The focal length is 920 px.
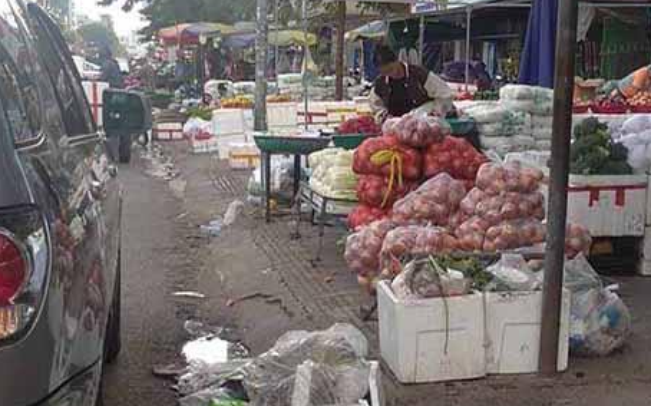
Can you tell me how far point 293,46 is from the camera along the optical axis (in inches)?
1214

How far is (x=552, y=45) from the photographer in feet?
25.4

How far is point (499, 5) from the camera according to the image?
14.9m

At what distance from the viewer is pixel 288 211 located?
33.1ft

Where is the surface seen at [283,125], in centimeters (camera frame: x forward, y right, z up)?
(1420, -65, 120)

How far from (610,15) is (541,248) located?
1145 cm

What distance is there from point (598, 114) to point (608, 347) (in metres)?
4.45

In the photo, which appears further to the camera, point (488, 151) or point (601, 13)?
point (601, 13)

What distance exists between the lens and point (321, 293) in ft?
22.5

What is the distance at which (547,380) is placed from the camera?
482cm

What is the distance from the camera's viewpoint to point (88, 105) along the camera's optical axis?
15.8 feet

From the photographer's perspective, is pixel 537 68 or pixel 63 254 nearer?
pixel 63 254

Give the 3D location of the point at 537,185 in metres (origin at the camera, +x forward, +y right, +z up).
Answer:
(6.38, 1.47, 0.12)

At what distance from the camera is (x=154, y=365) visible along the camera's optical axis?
558 centimetres

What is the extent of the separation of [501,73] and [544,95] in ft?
42.8

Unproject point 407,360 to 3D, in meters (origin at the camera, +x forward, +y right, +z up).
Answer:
(4.77, 0.42, -0.81)

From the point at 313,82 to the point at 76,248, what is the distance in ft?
58.0

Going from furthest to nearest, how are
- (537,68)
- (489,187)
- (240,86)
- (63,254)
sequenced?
(240,86), (537,68), (489,187), (63,254)

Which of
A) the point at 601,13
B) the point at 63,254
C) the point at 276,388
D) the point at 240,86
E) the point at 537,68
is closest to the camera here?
the point at 63,254

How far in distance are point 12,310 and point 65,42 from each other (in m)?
2.93

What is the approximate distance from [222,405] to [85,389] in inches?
80.2

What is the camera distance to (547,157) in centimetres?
750

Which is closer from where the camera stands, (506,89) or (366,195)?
(366,195)
